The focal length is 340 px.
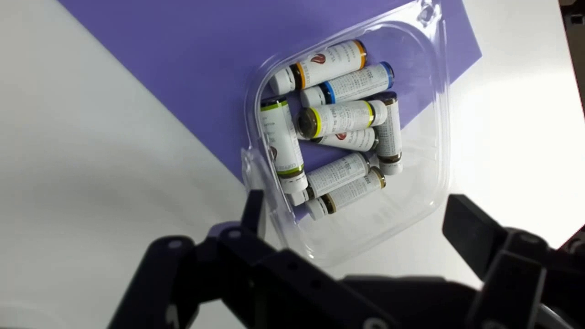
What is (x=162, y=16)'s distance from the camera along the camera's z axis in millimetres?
234

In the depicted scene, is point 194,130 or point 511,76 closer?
point 194,130

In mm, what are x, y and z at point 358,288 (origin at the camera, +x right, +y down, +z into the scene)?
(18, 34, 93)

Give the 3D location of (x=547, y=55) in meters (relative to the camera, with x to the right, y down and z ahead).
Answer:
(0.275, -0.120, 0.365)

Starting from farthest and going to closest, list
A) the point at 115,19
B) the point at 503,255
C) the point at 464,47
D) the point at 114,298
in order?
the point at 464,47
the point at 114,298
the point at 115,19
the point at 503,255

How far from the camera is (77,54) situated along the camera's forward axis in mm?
226

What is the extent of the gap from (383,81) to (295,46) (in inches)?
3.12

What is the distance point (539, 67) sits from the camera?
0.368 m

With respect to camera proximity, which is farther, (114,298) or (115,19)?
(114,298)

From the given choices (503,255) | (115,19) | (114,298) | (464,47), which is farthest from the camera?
(464,47)

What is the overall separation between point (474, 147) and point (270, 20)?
0.268m

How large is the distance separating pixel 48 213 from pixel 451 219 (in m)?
0.278

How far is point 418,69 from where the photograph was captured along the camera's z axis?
31.7 cm

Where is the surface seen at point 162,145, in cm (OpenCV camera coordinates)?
(-10.4, -1.7, 26.4)

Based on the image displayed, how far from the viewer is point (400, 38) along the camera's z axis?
30.0 centimetres

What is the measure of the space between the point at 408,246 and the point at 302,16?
0.286m

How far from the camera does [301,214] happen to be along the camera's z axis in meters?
0.331

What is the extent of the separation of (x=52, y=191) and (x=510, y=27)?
43.5cm

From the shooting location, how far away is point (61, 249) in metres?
0.267

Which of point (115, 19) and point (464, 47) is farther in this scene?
point (464, 47)

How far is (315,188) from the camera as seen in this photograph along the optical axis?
302 mm

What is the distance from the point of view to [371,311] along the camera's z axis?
0.073 m

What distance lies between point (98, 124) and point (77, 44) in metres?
0.055
